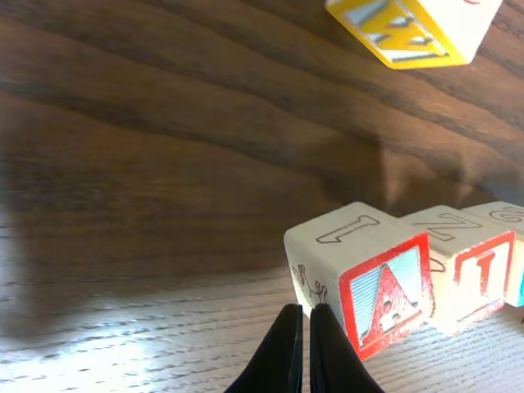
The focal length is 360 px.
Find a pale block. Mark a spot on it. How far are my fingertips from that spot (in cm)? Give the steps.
Where the fingertips would meet: at (300, 322), depth: about 9.5 cm
Pale block: at (469, 241), depth: about 10.8 cm
Forward = object depth - fingertip depth = 10.8 - 9.5 = 1.3 cm
Right of the fingertips: about 5.1 cm
Down from the fingertips: about -2.0 cm
Straight-line distance = sqrt(forward^2 + right^2 + down^2) = sqrt(1.3^2 + 5.1^2 + (-2.0)^2) = 5.6 cm
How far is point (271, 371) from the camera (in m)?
0.060
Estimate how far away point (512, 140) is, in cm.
15.3
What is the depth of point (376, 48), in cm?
10.3
